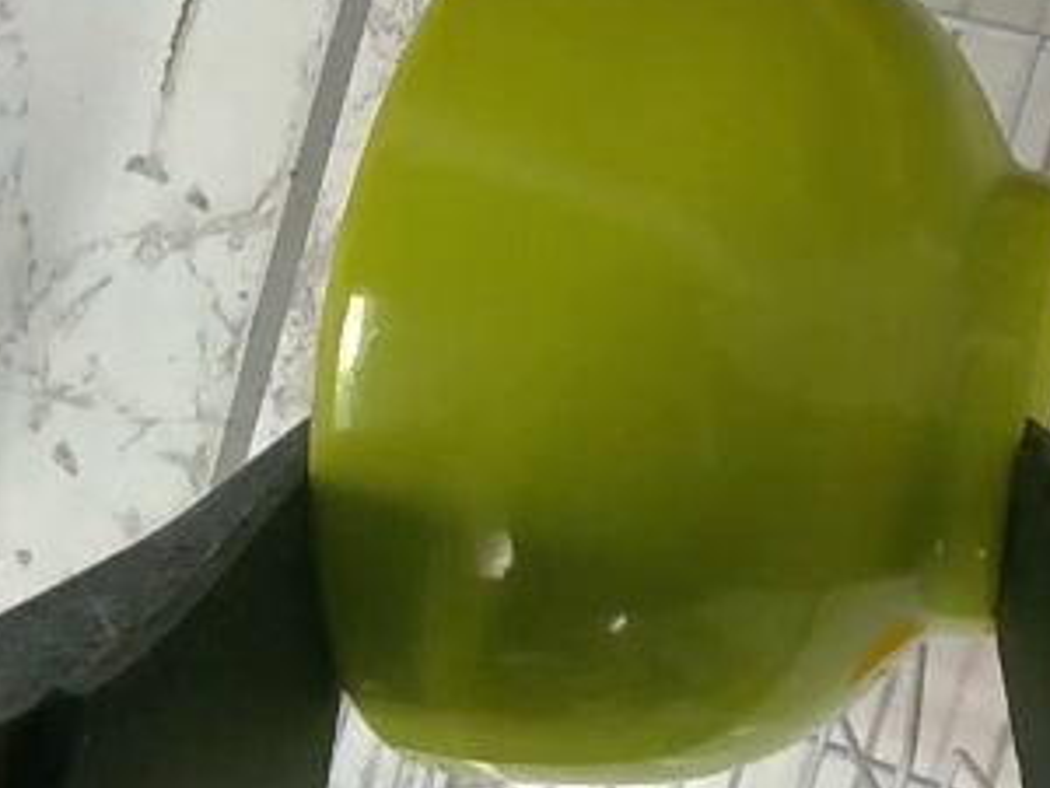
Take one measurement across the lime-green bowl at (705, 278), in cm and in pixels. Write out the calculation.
Actual span ~ 6.6 cm
Edge pixels: (332, 258), (1012, 453)
Span in pixels = sqrt((1012 - 332)**2 + (453 - 258)**2) = 707 px
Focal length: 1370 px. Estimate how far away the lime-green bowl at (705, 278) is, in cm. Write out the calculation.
Distance = focal length * actual span / span in pixels = 1370 * 6.6 / 707 = 12.8 cm
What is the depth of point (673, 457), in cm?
12.0
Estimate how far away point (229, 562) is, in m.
0.102
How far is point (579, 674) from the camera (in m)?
0.124
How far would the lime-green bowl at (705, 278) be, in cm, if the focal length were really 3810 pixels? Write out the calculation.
Distance = focal length * actual span / span in pixels = 3810 * 6.6 / 707 = 35.6 cm
